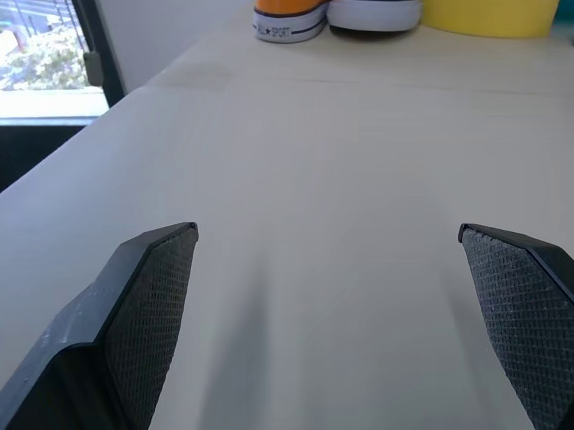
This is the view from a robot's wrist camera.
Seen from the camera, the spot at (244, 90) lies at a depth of 13 inches.
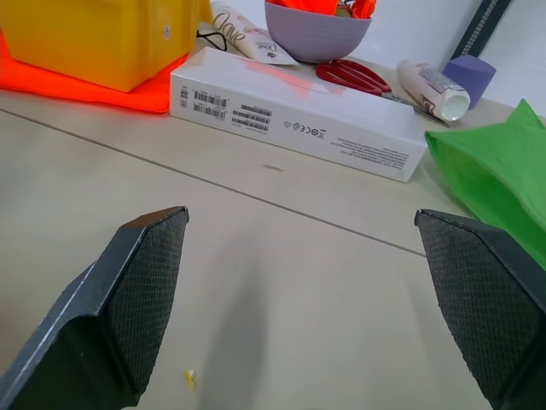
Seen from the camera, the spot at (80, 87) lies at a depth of 10 inches.
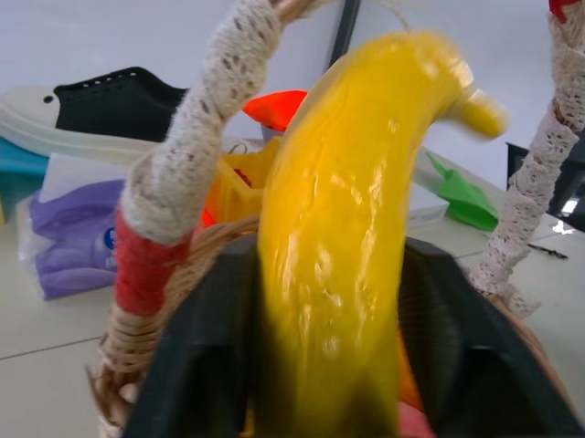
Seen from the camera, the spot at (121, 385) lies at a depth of 4 inches.
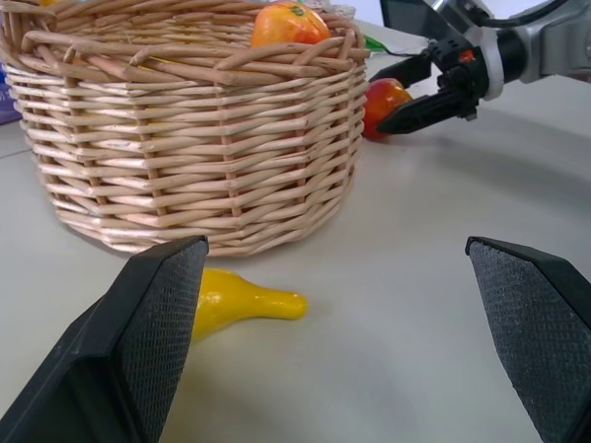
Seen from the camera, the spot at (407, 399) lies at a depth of 6 inches.
